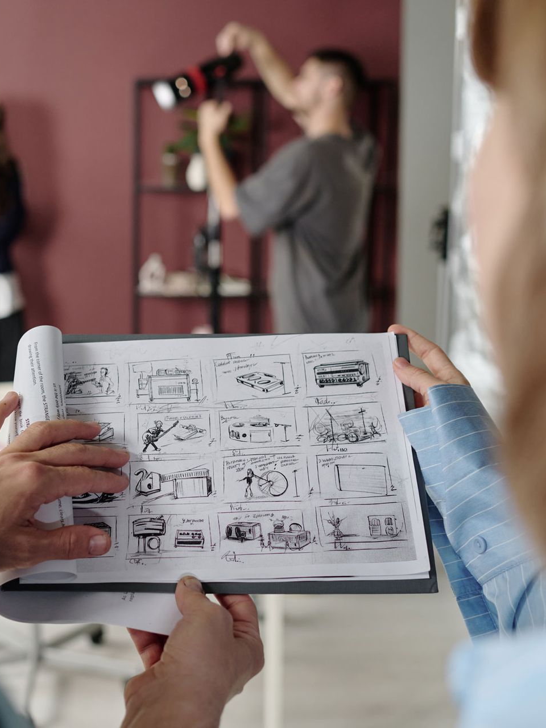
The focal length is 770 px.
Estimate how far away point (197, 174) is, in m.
3.50
